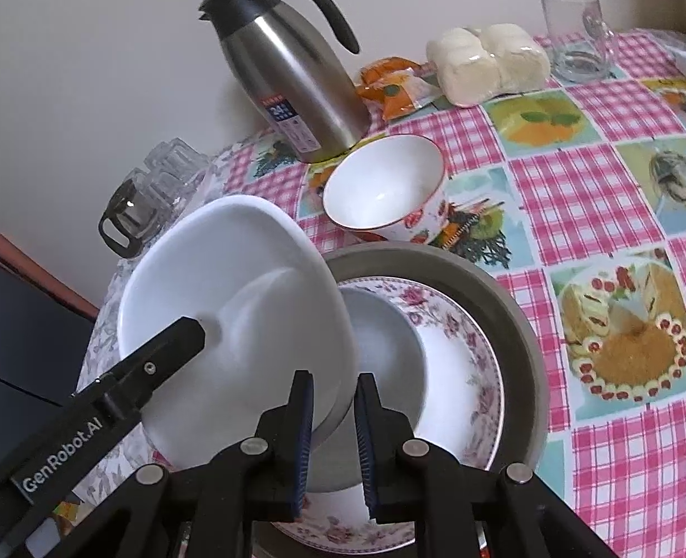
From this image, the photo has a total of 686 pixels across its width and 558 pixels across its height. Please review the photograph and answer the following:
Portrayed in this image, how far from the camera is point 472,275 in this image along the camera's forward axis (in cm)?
20.5

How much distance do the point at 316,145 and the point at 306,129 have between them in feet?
0.09

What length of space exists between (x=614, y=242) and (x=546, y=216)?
6.6cm

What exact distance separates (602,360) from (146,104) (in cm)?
82.3

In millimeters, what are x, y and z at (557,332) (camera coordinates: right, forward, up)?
(154, 207, -36)

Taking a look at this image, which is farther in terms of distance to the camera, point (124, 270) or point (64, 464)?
point (124, 270)

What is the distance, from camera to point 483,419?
0.554 feet

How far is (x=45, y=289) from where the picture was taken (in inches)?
43.00

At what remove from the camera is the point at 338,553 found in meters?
0.14

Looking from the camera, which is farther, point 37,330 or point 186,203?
point 37,330

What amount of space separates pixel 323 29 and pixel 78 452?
601 millimetres

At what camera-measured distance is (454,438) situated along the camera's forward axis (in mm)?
178

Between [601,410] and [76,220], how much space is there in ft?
4.21

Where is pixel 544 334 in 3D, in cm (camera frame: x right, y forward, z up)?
(14.4, 21.1, -3.8)

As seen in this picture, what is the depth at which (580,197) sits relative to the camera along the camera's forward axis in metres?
0.24

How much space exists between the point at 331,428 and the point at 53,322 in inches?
60.43

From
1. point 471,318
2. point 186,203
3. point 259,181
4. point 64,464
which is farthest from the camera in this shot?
point 186,203

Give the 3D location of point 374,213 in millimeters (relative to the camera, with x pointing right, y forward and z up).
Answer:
(31, 337, 65)

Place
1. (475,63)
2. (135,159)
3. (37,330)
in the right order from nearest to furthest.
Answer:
(475,63), (135,159), (37,330)

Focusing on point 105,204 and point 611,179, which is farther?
point 105,204

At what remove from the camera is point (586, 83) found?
0.30 meters

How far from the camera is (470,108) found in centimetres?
36.5

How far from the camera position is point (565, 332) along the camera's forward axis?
0.667 ft
